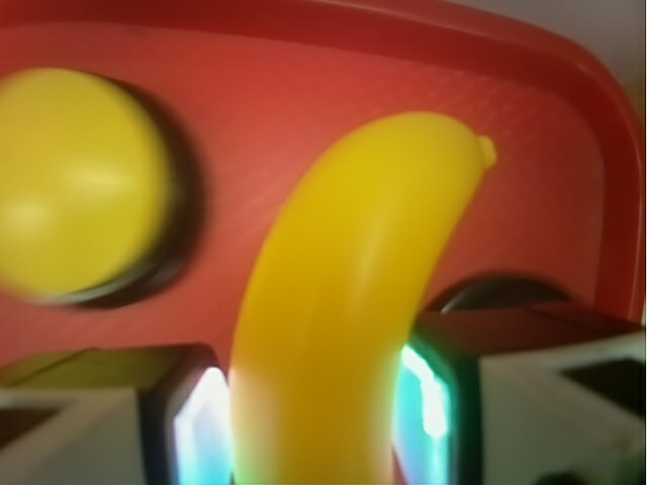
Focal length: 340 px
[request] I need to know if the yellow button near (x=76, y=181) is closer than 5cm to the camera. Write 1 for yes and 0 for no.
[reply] 0
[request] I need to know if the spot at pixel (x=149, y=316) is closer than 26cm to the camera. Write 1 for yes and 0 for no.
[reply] 1
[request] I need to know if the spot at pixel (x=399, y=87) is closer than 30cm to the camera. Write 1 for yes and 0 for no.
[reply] 1
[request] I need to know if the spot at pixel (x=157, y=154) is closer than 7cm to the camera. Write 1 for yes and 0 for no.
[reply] 0
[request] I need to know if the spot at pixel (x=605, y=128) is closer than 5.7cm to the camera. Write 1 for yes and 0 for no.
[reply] 0
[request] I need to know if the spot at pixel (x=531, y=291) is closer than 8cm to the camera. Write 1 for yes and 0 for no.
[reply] 0
